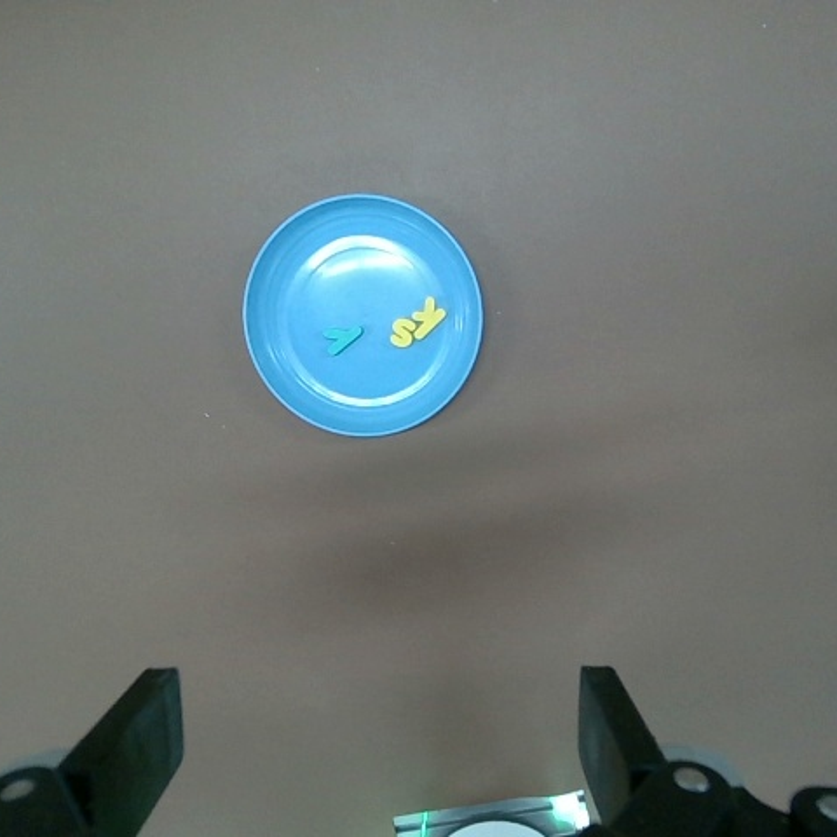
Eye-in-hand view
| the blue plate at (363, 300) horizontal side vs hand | left |
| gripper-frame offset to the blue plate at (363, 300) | left by 0.043 m, up by 0.131 m, forward by 0.418 m |
